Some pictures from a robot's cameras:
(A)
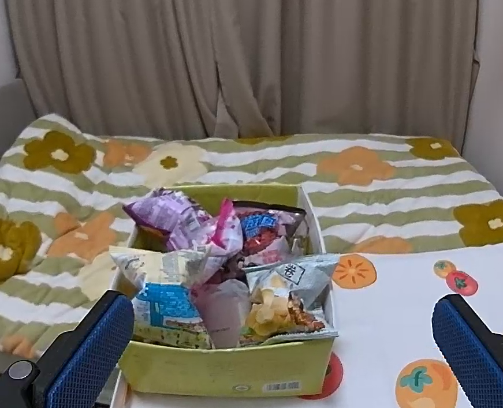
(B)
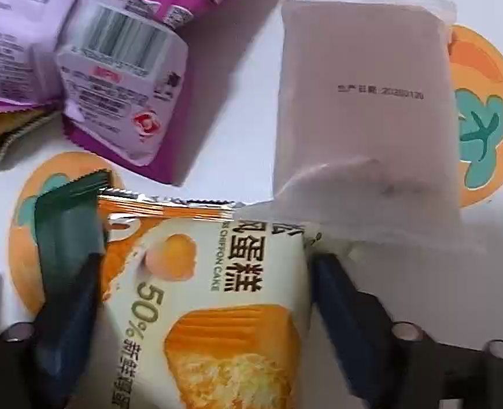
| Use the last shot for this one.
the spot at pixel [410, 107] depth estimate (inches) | 3.8 |
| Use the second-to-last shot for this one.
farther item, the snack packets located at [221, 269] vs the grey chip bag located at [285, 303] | snack packets |
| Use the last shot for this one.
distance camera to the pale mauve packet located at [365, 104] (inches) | 4.0 |
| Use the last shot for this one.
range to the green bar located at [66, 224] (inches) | 6.2 |
